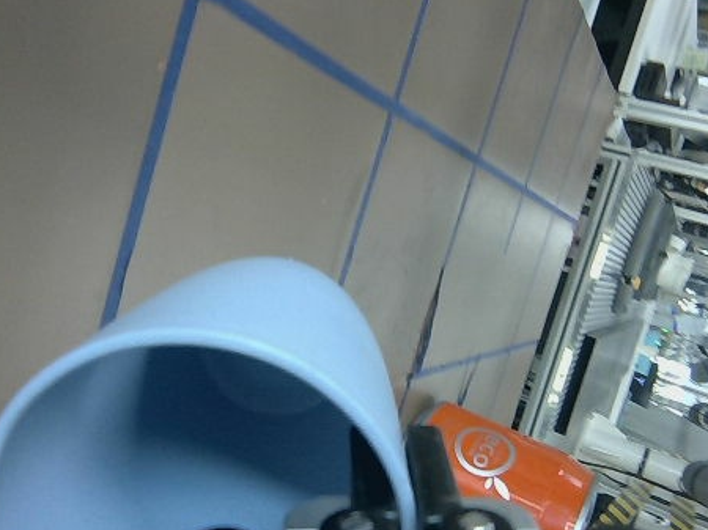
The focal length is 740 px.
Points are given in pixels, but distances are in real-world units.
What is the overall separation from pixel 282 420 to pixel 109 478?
67 millimetres

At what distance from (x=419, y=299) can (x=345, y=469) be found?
538 mm

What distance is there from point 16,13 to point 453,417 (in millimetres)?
667

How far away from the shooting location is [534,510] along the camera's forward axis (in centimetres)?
74.3

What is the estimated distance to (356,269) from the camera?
578 mm

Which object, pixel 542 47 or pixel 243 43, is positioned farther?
pixel 542 47

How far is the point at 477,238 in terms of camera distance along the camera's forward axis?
2.737ft

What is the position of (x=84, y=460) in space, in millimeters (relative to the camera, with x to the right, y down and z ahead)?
(-59, 43, 160)

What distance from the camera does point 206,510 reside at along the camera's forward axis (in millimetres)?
186

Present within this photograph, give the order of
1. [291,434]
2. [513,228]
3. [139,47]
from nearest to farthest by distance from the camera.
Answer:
[291,434] < [139,47] < [513,228]

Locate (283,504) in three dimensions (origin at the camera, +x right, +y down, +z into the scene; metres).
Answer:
(-0.019, 0.063, 0.193)

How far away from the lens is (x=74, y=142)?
0.30 meters

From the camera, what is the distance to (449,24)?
58.1 centimetres

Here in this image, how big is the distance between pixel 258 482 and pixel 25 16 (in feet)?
0.60

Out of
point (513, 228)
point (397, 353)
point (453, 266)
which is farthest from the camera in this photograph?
point (513, 228)

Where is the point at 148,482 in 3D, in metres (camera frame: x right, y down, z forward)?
(-0.051, 0.053, 0.179)

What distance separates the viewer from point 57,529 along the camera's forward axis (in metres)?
0.15

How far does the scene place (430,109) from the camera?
602 millimetres

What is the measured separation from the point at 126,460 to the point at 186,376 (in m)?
0.04

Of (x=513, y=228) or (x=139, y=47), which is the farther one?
(x=513, y=228)

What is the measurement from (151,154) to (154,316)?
223 mm

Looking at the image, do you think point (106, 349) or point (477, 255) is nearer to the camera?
point (106, 349)

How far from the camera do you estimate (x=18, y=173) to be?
28.0cm
